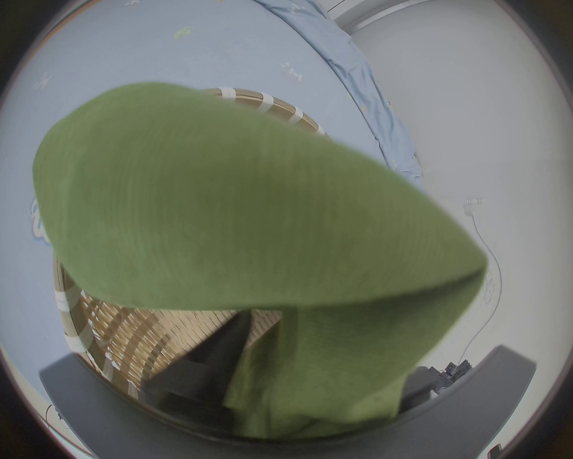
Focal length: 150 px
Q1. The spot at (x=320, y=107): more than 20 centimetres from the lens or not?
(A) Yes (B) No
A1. (A) Yes

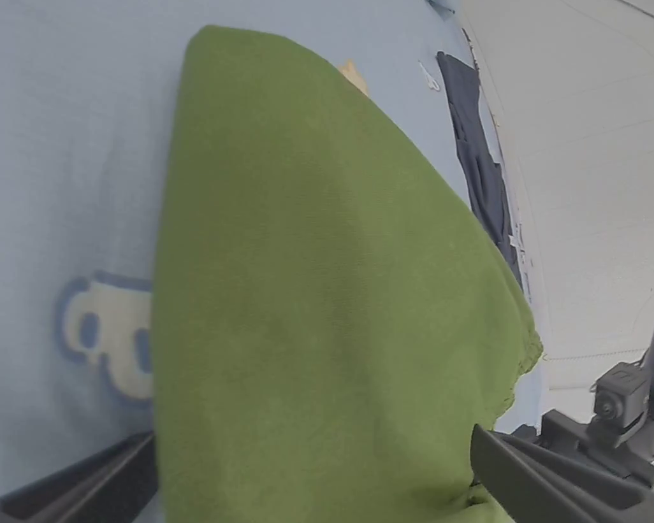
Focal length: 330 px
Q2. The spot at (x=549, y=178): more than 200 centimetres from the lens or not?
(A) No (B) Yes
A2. (A) No

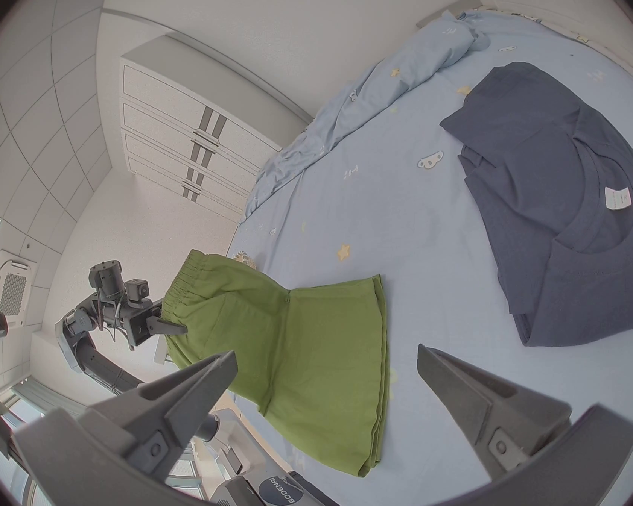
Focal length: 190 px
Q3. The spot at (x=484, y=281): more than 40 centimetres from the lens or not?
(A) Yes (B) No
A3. (B) No

